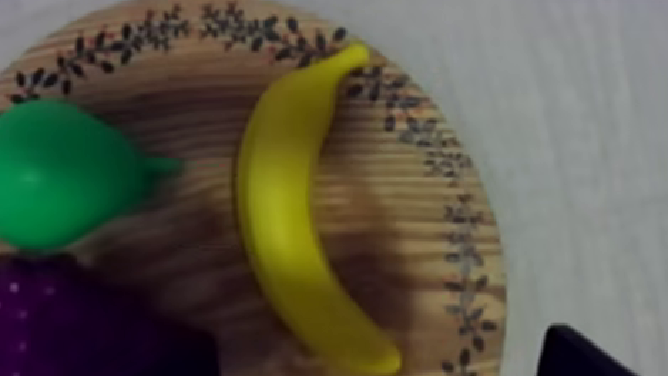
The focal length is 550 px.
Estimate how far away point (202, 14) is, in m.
0.250
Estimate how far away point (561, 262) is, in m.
0.307
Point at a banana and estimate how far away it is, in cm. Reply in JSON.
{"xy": [325, 316], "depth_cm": 24.7}
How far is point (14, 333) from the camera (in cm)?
20.2
